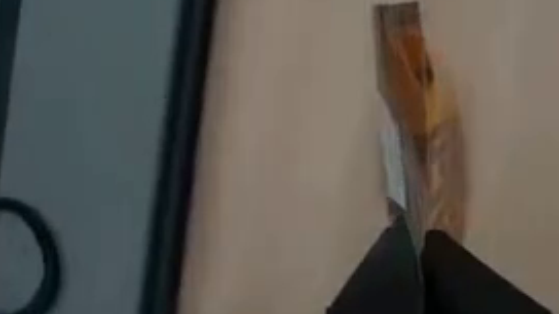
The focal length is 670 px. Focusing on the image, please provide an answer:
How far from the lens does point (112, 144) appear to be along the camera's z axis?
4.665 feet

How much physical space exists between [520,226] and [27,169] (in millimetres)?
1316

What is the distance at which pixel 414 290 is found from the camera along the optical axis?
0.261 ft

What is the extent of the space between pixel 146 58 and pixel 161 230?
100.3 cm

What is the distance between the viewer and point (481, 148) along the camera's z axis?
38.7cm

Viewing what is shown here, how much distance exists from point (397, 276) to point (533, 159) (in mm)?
320

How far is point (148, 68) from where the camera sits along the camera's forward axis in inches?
55.37

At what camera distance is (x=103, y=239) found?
4.611ft

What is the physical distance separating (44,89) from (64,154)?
15.9 centimetres

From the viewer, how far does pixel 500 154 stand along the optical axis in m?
0.383

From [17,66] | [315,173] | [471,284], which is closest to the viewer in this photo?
[471,284]

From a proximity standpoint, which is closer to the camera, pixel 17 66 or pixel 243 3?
pixel 243 3

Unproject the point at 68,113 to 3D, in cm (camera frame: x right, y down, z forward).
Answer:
(-43.8, -9.2, 147.8)

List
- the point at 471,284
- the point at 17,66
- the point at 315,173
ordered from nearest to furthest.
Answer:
1. the point at 471,284
2. the point at 315,173
3. the point at 17,66

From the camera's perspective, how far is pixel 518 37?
385 millimetres

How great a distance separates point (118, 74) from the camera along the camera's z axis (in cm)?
143.7

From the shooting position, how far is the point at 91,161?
143.9 centimetres

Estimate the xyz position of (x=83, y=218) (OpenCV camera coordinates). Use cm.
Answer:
(-39.5, 12.6, 143.2)

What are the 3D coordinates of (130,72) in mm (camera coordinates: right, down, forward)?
(-301, -174, 1425)

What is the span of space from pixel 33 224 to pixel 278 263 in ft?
3.841

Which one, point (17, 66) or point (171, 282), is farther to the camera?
point (17, 66)

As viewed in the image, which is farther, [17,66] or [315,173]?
[17,66]
